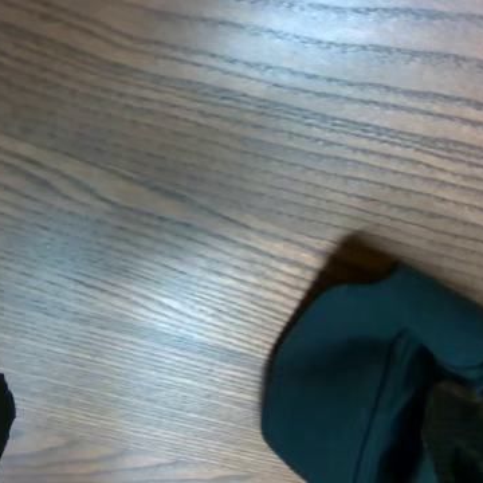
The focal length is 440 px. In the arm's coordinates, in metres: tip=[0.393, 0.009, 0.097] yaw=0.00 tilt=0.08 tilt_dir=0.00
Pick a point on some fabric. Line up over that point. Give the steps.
Fabric: pixel (389, 336)
Spot straight below the gripper: (198, 213)
Offset right in the image ~ 0.096 m
Offset up in the image ~ -0.067 m
Image right, in the arm's axes = (cos(yaw), sin(yaw)) = (cos(0.00), sin(0.00)) = (1.000, 0.000)
Image up, in the arm's axes = (-sin(yaw), cos(yaw)) = (0.000, 1.000)
Move = offset right * image right + offset up * image up = 0.096 * (1.000, 0.000) + (-0.067) * (0.000, 1.000) = (0.096, -0.067) m
New position = tip + move = (0.393, 0.009) + (0.096, -0.067) = (0.489, -0.058) m
Distance to move = sqrt(0.096**2 + (-0.067)**2) = 0.117 m
Lined up before the move (within 0.02 m)? 0.117 >= 0.02, so no
